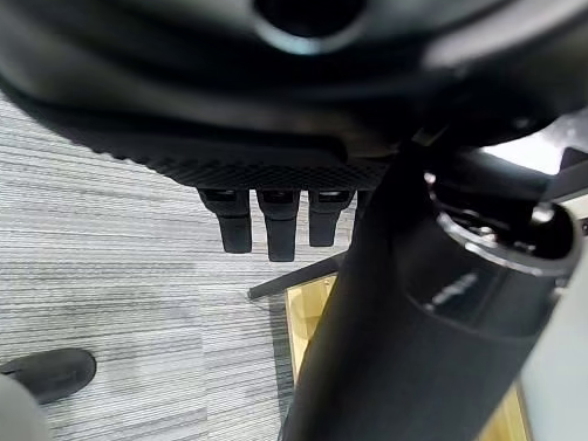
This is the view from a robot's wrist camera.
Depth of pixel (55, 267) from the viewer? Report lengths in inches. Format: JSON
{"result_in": 21}
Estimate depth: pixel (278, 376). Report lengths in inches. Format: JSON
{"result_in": 26}
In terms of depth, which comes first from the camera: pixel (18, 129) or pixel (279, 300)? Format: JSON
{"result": "pixel (18, 129)"}
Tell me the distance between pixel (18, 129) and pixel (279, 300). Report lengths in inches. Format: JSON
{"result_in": 20}
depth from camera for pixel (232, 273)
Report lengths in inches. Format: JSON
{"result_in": 26}
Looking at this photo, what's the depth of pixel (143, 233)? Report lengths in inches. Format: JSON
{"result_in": 24}
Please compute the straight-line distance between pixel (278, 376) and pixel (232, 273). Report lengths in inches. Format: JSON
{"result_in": 9}
